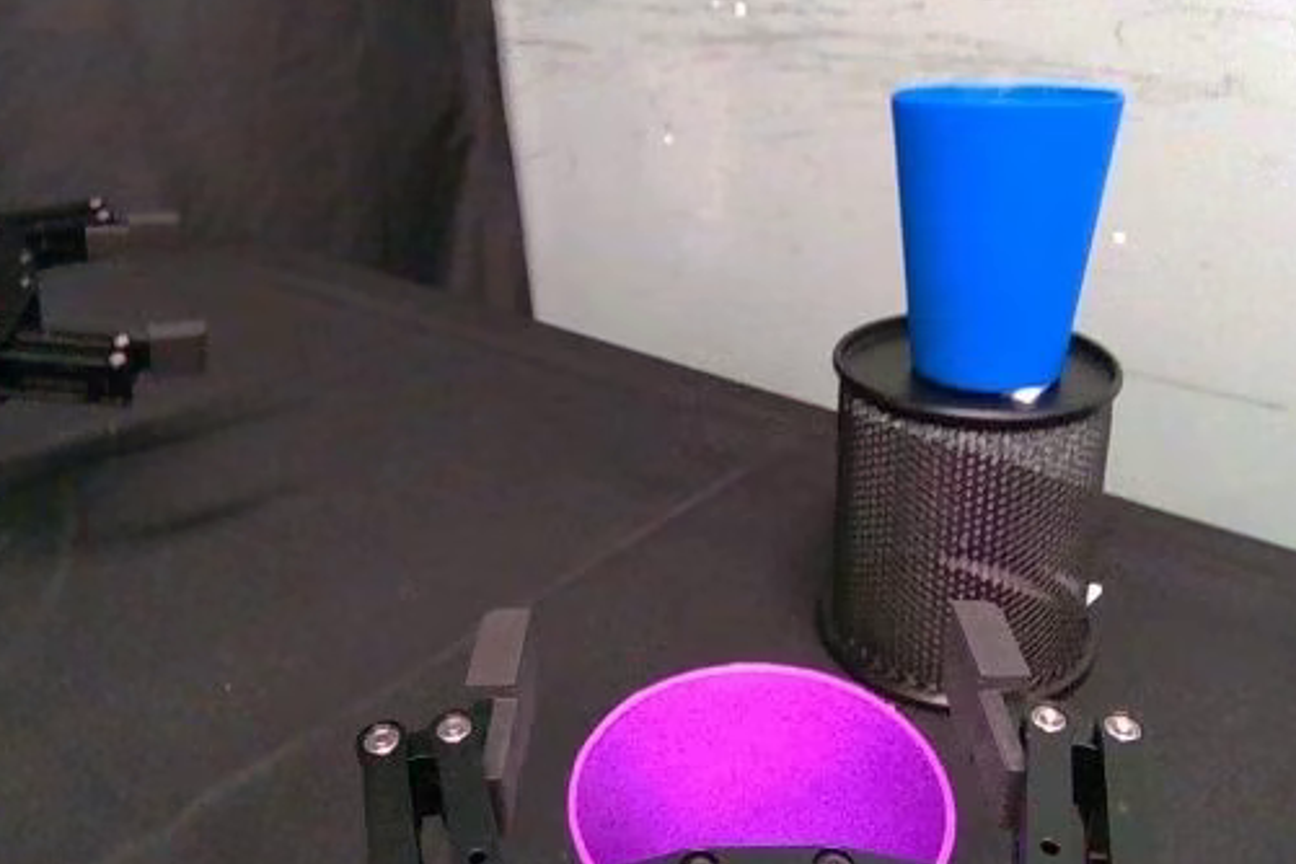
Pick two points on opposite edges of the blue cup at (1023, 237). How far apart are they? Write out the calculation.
Physical size ~ 4.9 cm
Opposite edges: (904, 237), (1090, 237)
Apparent size = 1090 - 904 = 186 px
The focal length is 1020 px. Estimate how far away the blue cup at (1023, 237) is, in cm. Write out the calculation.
Depth = focal length * physical size / apparent size = 1020 * 4.9 / 186 = 26.9 cm
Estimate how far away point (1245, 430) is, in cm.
63.7
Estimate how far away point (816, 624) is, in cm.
34.4
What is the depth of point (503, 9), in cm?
103.3
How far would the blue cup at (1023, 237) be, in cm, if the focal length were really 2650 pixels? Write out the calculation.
Depth = focal length * physical size / apparent size = 2650 * 4.9 / 186 = 69.8 cm
